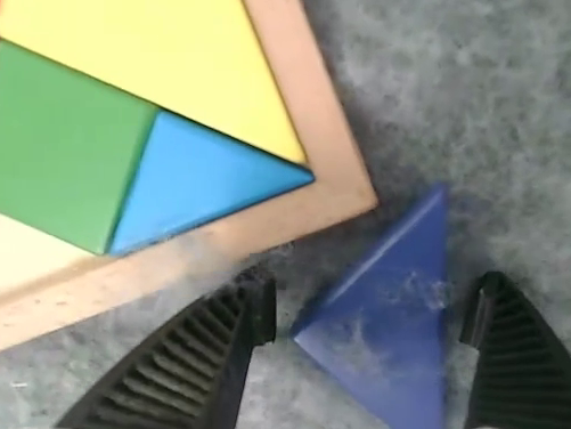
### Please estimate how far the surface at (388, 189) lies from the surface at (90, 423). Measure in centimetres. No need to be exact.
~7 cm

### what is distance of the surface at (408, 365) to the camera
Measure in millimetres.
~116 mm

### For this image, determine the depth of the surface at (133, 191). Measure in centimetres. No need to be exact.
~11 cm

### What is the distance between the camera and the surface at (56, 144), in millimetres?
~111 mm

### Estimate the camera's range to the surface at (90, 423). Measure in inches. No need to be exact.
~3 in

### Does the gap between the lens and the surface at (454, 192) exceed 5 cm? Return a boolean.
True

